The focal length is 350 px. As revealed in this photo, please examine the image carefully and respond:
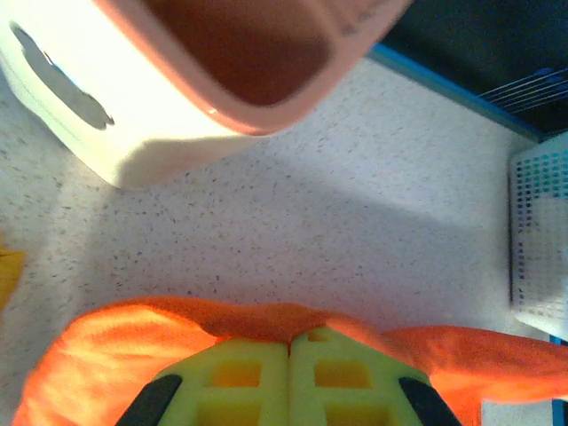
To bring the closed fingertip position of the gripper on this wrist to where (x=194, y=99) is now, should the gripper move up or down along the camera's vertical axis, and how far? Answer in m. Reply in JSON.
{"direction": "up", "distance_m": 0.064}

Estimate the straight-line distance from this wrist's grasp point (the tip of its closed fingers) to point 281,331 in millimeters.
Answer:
14

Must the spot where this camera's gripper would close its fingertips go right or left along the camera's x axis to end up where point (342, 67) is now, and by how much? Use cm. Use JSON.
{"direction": "right", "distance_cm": 1.8}

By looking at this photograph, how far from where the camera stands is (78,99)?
0.467 ft

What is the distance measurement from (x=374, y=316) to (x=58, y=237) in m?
0.32

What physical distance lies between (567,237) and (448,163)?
0.658 ft

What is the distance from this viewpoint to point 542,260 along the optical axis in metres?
0.52

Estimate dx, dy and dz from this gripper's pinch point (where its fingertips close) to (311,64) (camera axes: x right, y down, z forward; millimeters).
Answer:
(8, -83, 21)

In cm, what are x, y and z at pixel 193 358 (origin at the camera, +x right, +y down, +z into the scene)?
(-1.8, 3.0, 7.0)

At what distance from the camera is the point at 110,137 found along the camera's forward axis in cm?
16.0

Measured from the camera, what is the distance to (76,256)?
243 millimetres

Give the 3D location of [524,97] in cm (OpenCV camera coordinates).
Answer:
(40.2, -19.2, 57.0)

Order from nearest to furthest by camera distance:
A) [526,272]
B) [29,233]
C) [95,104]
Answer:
[95,104] → [29,233] → [526,272]

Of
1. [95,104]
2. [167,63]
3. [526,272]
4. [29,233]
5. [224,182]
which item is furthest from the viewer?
[526,272]

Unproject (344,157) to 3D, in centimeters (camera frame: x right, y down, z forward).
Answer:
(6.9, -6.2, 39.0)

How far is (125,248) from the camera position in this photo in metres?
0.26

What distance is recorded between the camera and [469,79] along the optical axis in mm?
526

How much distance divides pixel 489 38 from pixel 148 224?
46.2cm

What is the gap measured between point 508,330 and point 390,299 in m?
0.30

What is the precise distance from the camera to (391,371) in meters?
0.06

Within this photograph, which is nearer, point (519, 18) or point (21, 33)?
point (21, 33)

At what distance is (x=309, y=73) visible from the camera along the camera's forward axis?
11.1 cm

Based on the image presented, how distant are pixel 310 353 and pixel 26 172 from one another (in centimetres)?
24.6

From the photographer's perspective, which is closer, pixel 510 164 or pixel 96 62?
pixel 96 62

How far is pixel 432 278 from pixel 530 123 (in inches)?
16.68

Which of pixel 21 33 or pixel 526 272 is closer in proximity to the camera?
pixel 21 33

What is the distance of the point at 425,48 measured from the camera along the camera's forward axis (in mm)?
458
